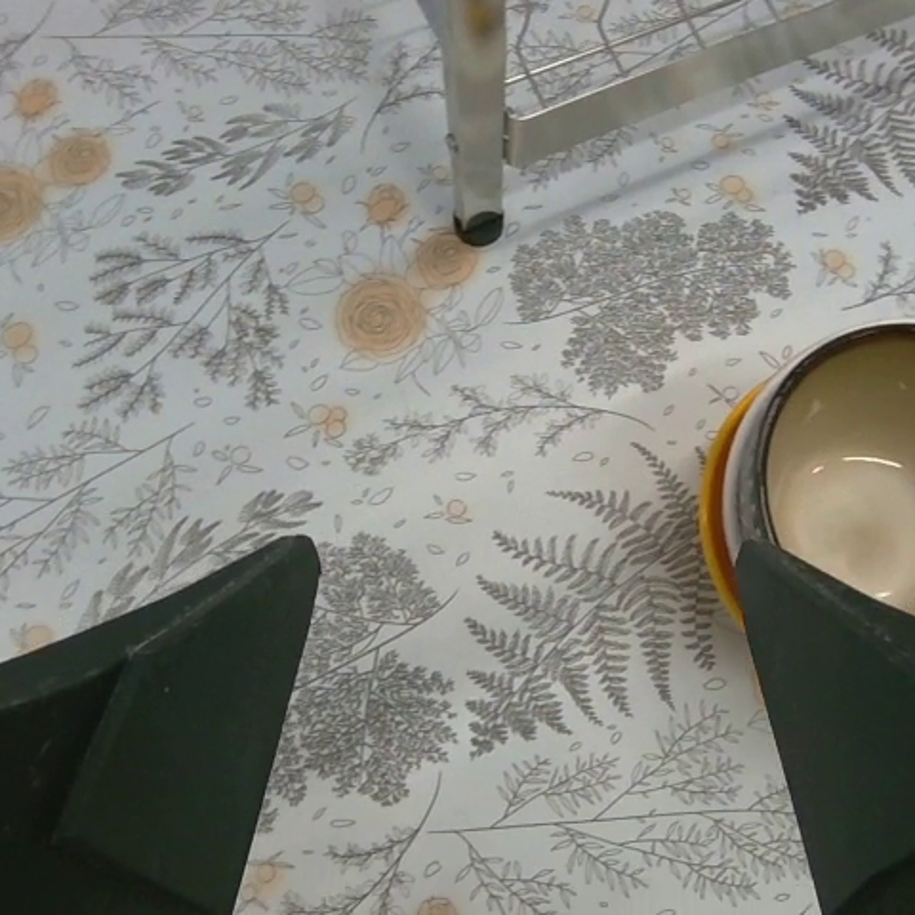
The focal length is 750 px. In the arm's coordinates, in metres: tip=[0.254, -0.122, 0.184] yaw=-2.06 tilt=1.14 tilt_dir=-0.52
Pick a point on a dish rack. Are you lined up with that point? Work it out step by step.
Dish rack: pixel (544, 75)
Where the gripper would land if lowered vertically: (498, 611)
Gap right in the picture ≈ 0.017 m
Gap up in the picture ≈ 0.257 m
Picture right, in the arm's axes = (cos(yaw), sin(yaw)) = (cos(-2.06), sin(-2.06)) = (-0.470, -0.883)
Picture up, in the arm's axes = (-sin(yaw), cos(yaw)) = (0.883, -0.470)
Move = gap right · picture right + gap up · picture up = 0.017 · (-0.470, -0.883) + 0.257 · (0.883, -0.470) = (0.219, -0.136) m
Target = tip + move = (0.254, -0.122) + (0.219, -0.136) = (0.473, -0.258) m
Distance to move = √(0.219² + (-0.136)²) = 0.258 m
Lined up (within 0.02 m)? 0.258 ≥ 0.02, so no
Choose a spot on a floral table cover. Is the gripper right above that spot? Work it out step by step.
Floral table cover: pixel (223, 334)
Where the gripper would land if lowered vertically: (498, 611)
Gap right in the picture ≈ -0.122 m
Gap up in the picture ≈ 0.117 m
Picture right, in the arm's axes = (cos(yaw), sin(yaw)) = (cos(-2.06), sin(-2.06)) = (-0.470, -0.883)
Picture up, in the arm's axes = (-sin(yaw), cos(yaw)) = (0.883, -0.470)
Move = gap right · picture right + gap up · picture up = -0.122 · (-0.470, -0.883) + 0.117 · (0.883, -0.470) = (0.161, 0.053) m
Target = tip + move = (0.254, -0.122) + (0.161, 0.053) = (0.415, -0.069) m
Distance to move = √(0.161² + 0.053²) = 0.169 m
Lined up (within 0.02 m)? 0.169 ≥ 0.02, so no
